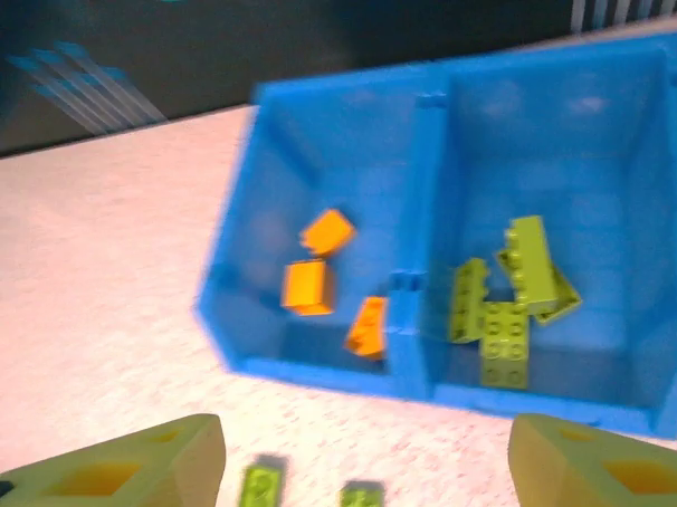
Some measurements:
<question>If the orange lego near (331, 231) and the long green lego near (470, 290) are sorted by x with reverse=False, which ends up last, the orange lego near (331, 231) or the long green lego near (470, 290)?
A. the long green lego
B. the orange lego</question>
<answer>A</answer>
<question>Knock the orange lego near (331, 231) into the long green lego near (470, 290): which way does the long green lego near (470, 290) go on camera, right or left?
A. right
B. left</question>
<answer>A</answer>
